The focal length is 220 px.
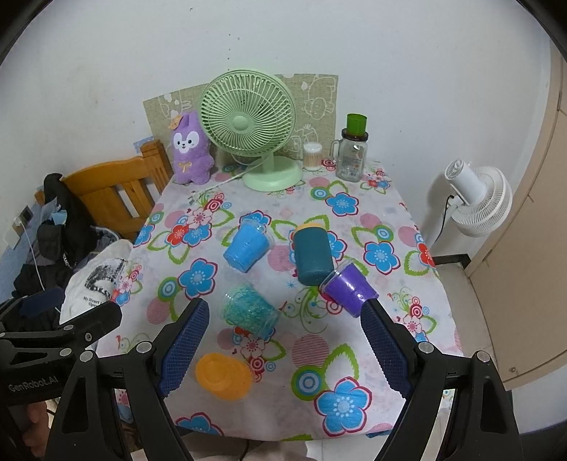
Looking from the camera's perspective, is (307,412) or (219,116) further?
(219,116)

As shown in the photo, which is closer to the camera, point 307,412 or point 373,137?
point 307,412

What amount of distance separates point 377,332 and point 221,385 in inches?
8.40

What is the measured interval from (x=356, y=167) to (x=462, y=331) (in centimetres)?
118.4

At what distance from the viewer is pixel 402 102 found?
21.32 inches

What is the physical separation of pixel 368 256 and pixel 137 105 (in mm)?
793

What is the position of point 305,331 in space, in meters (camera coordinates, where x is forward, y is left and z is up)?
(0.330, -0.035, -0.160)

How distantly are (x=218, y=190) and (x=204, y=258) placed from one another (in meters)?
0.241

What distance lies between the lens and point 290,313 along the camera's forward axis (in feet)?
1.161

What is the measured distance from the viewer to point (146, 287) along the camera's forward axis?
0.397 metres

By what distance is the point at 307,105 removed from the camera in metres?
0.578

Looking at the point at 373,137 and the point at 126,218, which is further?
the point at 126,218

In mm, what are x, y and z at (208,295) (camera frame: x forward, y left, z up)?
(384, 139, -119)

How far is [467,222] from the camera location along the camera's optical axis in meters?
0.575

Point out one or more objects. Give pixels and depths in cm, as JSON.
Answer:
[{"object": "orange cup", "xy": [223, 376], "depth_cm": 21.8}, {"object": "blue cup", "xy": [247, 247], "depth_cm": 39.1}, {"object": "dark teal cup", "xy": [312, 256], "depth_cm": 36.9}, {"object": "glittery turquoise cup", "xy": [250, 311], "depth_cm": 30.0}, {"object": "purple cup", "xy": [350, 291], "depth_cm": 31.6}]

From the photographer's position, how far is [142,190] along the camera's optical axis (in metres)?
0.724

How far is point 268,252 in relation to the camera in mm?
445

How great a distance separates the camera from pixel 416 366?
0.062 metres
